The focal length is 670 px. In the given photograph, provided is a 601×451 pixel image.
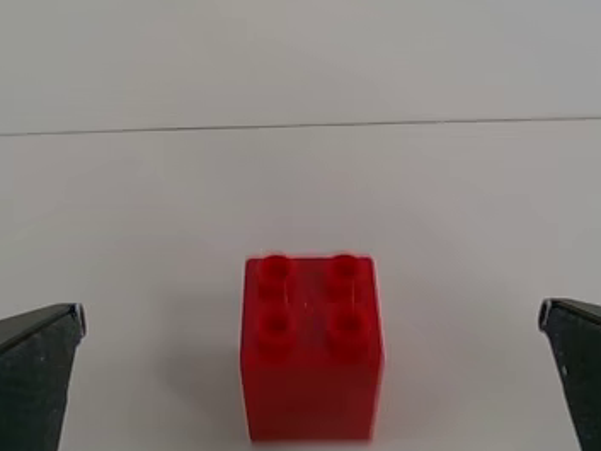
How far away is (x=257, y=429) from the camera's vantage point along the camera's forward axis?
5.98 inches

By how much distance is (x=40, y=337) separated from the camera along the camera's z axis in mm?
84

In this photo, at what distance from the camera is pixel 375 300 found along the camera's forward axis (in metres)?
0.147

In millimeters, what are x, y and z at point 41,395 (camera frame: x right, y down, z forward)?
(-33, 22, 83)

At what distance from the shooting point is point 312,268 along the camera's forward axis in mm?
155

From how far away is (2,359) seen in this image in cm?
7.3

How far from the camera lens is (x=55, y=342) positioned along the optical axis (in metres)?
0.089

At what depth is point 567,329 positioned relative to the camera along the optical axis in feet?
0.316

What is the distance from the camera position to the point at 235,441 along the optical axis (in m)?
0.155

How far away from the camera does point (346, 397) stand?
143mm

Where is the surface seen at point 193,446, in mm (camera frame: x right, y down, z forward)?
(-25, 52, 153)

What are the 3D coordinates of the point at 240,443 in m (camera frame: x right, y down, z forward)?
(-0.014, 0.051, 0.155)
